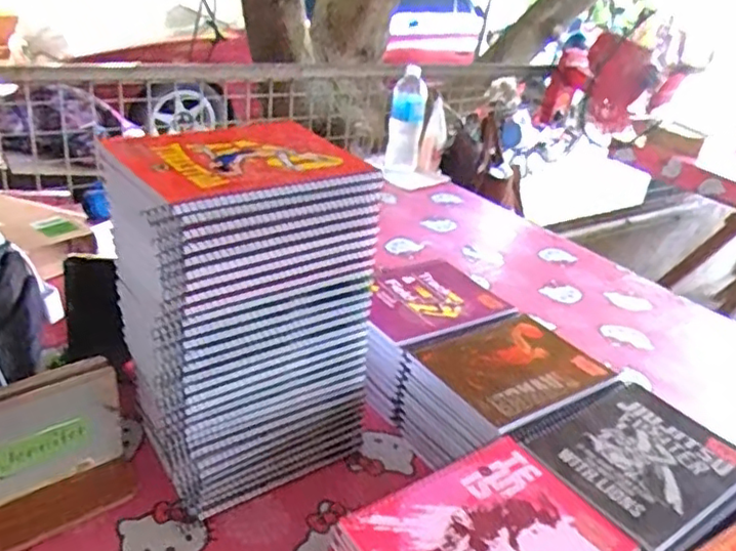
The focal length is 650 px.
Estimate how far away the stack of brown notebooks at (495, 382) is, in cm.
76.1
